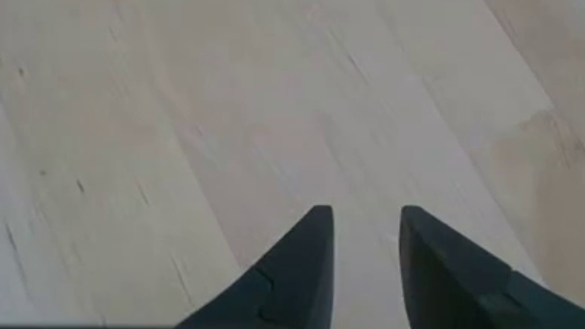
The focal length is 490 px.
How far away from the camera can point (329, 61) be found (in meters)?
0.196

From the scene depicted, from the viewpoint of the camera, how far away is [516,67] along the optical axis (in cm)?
20.6

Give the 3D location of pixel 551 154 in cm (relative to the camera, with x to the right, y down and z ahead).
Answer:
(10.5, -0.4, 19.4)

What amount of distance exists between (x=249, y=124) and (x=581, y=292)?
13.7cm

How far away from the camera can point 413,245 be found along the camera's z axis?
0.320ft

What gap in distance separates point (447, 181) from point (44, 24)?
0.527 ft

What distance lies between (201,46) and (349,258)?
9.7cm

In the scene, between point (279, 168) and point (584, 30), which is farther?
point (584, 30)

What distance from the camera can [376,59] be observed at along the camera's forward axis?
19.8 centimetres

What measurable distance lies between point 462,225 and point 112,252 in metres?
0.122

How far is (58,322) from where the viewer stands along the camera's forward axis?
155 mm

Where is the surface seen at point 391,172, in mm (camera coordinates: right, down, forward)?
(37, 3, 183)

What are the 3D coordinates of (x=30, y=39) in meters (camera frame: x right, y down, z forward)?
(-0.095, -0.045, 0.183)

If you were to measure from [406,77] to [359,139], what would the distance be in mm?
35

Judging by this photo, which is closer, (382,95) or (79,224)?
(79,224)

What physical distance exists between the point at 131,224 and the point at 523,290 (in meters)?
0.131

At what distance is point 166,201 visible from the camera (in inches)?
6.71

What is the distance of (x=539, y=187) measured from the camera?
18.9cm

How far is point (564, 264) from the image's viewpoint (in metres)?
0.180

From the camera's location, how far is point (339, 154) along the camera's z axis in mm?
183
